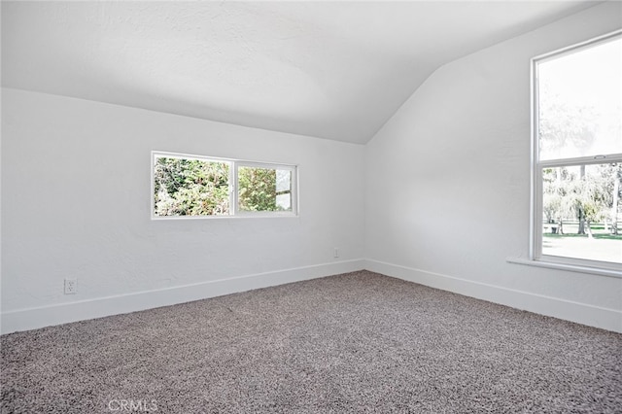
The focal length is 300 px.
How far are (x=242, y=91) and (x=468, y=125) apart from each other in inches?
95.0

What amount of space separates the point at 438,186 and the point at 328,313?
2.01 meters

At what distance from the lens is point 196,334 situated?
231 cm

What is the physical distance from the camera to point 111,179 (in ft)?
9.01

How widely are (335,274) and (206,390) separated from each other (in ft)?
9.23

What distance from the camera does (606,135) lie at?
245 centimetres

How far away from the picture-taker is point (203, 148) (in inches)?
128

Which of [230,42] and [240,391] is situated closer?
[240,391]

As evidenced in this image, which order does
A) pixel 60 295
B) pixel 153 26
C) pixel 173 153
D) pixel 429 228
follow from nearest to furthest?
1. pixel 153 26
2. pixel 60 295
3. pixel 173 153
4. pixel 429 228

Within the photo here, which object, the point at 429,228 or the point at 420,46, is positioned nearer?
the point at 420,46

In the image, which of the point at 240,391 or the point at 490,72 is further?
the point at 490,72

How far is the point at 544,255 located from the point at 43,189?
14.4 ft

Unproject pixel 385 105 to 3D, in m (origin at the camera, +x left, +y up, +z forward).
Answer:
(-0.95, 1.30, 3.88)

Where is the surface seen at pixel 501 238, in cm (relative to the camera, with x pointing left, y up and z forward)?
(-189, -31, 302)

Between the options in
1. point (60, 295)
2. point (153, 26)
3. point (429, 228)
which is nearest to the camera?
point (153, 26)

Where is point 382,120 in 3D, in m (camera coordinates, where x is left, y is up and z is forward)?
(-0.98, 1.18, 4.16)

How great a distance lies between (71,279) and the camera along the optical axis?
2574 millimetres

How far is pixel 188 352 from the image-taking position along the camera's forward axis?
2037mm

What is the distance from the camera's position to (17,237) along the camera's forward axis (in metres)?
2.38

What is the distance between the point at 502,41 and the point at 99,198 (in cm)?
405

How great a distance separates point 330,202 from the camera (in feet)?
14.1

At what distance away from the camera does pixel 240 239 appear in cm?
351

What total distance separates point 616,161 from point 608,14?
1145mm
